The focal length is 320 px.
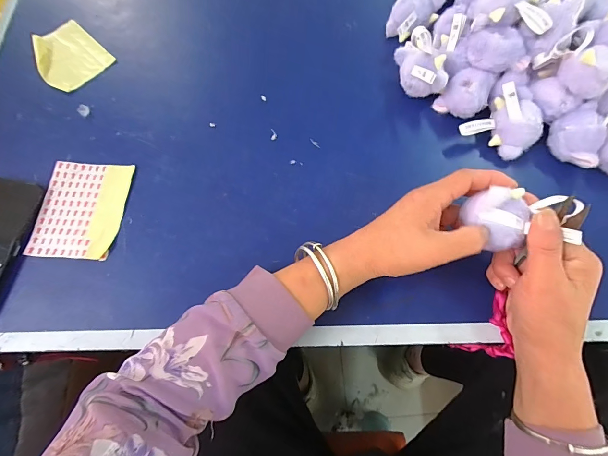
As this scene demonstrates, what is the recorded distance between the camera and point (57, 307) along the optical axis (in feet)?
1.126

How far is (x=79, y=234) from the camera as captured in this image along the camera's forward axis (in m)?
0.372

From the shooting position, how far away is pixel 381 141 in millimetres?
401

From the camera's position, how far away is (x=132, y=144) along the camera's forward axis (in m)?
0.417

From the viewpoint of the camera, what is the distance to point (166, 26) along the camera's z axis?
0.483 m

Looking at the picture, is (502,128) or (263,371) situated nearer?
(263,371)

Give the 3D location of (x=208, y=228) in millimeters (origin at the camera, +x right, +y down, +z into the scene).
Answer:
(-110, 1, 368)

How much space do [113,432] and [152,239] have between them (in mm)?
196

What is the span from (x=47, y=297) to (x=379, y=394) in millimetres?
712

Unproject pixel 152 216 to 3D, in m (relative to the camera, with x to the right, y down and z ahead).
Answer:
(-0.177, -0.014, 0.374)

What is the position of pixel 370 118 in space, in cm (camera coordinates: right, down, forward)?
(8.6, -14.1, 41.2)

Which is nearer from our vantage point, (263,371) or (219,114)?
(263,371)

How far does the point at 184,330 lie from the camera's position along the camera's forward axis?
0.891ft

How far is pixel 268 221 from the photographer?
0.367 metres

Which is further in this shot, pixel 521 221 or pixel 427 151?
pixel 427 151

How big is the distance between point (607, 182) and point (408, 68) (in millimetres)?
260

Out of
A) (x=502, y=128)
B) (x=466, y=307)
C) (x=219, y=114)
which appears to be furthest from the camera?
(x=219, y=114)

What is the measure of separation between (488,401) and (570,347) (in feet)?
0.675

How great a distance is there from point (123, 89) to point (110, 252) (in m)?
0.241

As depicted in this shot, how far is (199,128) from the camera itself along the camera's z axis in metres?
0.422

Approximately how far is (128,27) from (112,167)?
0.249 meters

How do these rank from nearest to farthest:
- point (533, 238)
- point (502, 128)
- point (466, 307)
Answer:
point (533, 238)
point (466, 307)
point (502, 128)

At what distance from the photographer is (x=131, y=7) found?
0.506 metres
